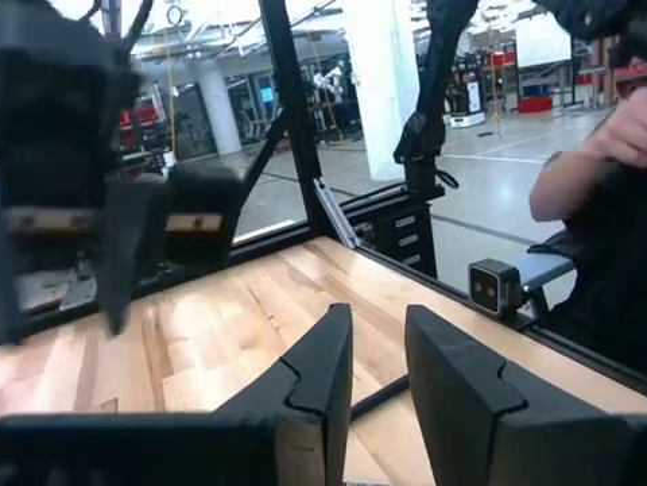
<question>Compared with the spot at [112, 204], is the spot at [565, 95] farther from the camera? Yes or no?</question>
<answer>yes</answer>
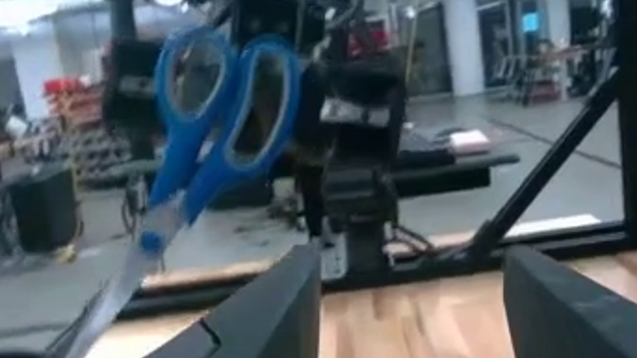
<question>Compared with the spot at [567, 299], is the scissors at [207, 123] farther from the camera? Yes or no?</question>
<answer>yes</answer>
